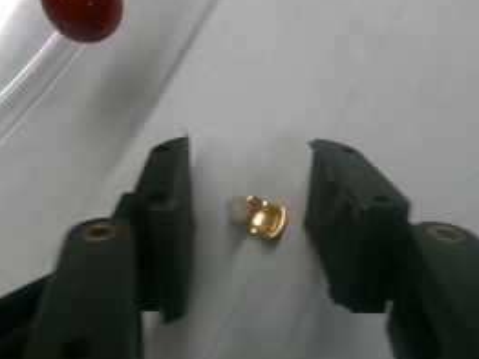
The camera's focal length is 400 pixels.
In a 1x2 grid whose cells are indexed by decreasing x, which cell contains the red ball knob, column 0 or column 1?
column 1

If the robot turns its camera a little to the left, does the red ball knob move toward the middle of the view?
yes

